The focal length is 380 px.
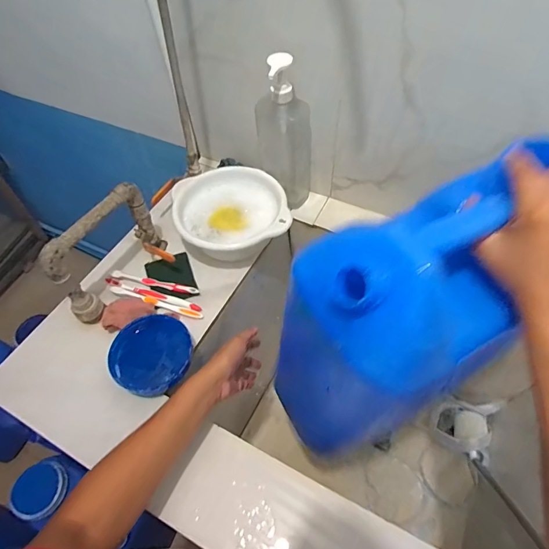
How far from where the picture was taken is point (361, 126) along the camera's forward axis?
0.639 m

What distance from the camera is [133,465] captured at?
42.1 centimetres

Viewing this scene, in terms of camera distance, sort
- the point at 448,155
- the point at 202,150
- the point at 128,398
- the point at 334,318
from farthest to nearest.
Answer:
the point at 202,150
the point at 128,398
the point at 448,155
the point at 334,318

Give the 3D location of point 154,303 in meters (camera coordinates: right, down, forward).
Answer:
(-0.209, 0.050, 0.661)

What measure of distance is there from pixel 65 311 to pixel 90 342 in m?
0.069

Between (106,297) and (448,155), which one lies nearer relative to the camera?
(448,155)

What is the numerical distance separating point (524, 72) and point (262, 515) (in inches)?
25.66

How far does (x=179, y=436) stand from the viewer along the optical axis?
0.468m

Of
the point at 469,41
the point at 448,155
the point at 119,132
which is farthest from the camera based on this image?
the point at 119,132

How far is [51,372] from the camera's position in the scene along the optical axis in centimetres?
63.7

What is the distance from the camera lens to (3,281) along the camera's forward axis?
1.719 metres

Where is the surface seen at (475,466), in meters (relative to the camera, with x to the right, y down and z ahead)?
(0.439, 0.420, 0.832)

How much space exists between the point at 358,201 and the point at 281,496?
546 millimetres

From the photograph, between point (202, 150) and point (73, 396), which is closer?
point (73, 396)

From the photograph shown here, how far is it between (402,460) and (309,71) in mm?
847

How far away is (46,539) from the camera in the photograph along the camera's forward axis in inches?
13.81

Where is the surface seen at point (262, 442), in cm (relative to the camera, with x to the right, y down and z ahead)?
(-3.1, 41.2, 93.4)

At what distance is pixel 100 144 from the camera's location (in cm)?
174.9

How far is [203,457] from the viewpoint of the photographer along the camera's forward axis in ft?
1.725

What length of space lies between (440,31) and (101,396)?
757mm

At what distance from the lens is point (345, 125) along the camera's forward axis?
0.651 metres

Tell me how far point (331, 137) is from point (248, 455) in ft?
1.758

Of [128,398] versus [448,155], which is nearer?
[448,155]
